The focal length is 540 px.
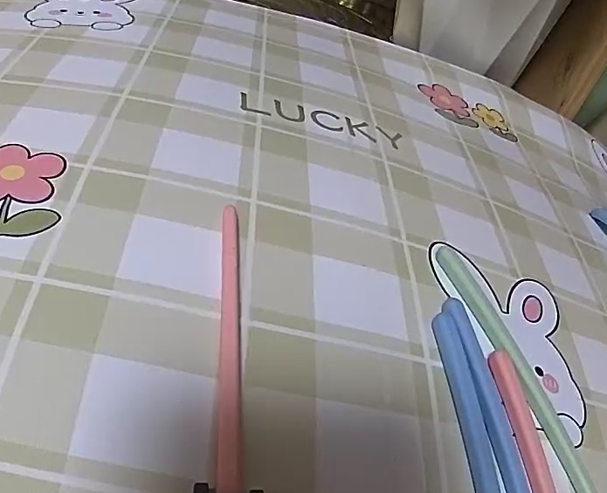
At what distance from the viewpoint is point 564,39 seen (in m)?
0.44

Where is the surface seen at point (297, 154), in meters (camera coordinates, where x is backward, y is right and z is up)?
(-0.247, -0.002, 0.043)

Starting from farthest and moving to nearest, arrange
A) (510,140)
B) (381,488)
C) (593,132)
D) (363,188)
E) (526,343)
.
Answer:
(593,132)
(510,140)
(363,188)
(526,343)
(381,488)

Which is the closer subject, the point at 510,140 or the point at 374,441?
the point at 374,441

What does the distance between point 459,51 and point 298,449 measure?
0.41 m

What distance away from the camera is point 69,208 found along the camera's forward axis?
176 mm

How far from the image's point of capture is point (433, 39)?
44.9 centimetres

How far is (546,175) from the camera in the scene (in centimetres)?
35.5

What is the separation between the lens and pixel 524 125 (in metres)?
0.40

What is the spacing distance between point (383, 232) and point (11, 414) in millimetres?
160

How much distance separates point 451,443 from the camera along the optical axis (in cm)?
15.9

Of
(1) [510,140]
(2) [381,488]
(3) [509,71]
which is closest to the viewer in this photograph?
(2) [381,488]

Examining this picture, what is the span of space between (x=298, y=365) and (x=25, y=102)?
172 mm

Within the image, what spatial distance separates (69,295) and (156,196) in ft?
0.19

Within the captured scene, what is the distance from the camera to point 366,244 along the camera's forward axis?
21.5 centimetres

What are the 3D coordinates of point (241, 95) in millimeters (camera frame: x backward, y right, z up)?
(-276, -30, 81)

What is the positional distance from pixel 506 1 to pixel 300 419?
0.40m

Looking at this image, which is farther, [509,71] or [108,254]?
[509,71]

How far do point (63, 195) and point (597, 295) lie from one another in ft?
0.88

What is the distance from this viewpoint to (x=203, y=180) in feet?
0.69

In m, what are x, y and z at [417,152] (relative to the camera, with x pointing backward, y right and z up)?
(-0.294, 0.064, 0.054)

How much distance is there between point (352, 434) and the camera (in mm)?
149

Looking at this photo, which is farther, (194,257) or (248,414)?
(194,257)
